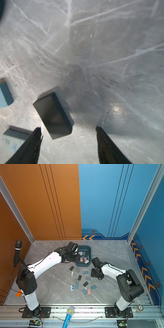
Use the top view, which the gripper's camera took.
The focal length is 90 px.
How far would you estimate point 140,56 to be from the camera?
0.087 m

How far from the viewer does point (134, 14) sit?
0.079 m

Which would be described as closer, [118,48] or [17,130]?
[118,48]

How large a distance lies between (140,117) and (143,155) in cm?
4.4

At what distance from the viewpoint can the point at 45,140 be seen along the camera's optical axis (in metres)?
0.113

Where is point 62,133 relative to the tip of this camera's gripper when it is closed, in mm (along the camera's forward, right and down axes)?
(2, -8, 3)

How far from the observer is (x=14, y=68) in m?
0.091

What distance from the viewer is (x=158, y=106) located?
0.098m

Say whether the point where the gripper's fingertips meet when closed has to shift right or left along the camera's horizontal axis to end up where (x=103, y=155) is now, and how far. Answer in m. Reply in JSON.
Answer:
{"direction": "right", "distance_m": 0.032}

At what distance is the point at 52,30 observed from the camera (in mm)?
82

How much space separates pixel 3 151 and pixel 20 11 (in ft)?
0.567

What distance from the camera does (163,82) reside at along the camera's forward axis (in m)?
0.092

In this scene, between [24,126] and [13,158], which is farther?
[24,126]

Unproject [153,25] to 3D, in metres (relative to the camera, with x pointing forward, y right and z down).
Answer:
(0.081, 0.056, -0.042)

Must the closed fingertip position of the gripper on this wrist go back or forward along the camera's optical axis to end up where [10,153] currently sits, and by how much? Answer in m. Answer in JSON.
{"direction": "forward", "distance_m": 0.026}

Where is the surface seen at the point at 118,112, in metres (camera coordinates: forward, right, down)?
(0.100, 0.036, 0.028)

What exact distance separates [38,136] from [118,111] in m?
0.082

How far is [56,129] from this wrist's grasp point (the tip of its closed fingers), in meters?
0.014

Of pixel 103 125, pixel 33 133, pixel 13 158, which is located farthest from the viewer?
pixel 103 125

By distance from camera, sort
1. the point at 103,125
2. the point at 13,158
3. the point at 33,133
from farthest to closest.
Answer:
the point at 103,125
the point at 33,133
the point at 13,158

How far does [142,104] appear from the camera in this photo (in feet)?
0.320

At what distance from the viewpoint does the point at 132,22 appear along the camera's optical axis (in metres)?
0.081

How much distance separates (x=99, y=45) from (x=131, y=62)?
31 millimetres

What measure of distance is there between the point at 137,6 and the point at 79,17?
4.6 cm

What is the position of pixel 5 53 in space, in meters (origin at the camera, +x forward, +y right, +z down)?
(0.087, -0.083, -0.029)

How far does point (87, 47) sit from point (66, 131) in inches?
3.22
